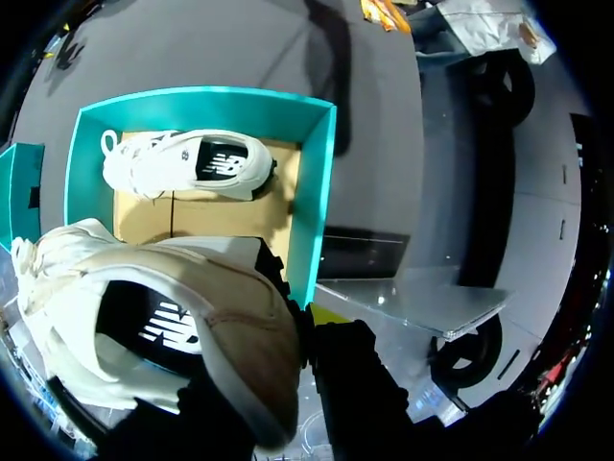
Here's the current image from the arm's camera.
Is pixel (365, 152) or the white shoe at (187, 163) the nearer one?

the white shoe at (187, 163)

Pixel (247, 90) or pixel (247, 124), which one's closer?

pixel (247, 90)

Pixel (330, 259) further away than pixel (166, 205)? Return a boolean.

true

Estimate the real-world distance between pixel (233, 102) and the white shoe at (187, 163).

roughly 89 millimetres

